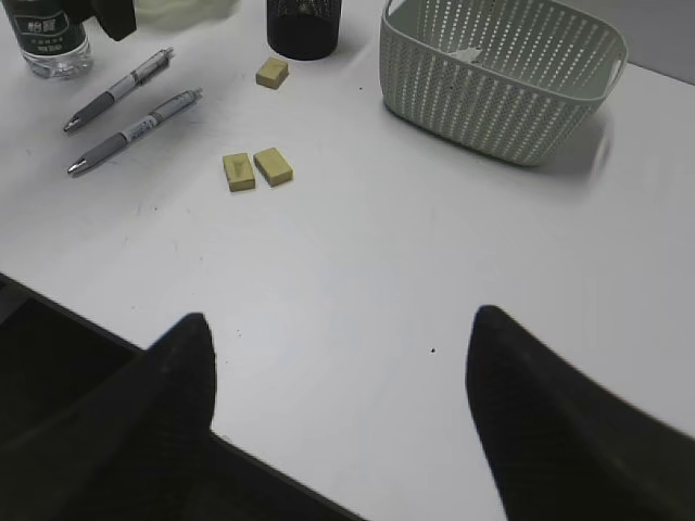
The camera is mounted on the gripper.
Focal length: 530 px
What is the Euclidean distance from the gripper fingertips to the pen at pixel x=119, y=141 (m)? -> 0.403 m
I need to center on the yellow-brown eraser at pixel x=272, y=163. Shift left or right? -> Left
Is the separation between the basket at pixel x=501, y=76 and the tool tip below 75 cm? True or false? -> True
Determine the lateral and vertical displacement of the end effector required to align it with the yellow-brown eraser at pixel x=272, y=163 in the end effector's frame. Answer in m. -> 0.056 m to the left, then 0.056 m down
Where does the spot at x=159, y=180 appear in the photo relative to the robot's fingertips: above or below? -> Above
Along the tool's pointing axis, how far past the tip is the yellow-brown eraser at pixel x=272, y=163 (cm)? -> 34.5 cm
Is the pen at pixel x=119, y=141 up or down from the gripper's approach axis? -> Down
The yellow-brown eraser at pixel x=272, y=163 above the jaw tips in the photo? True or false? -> True
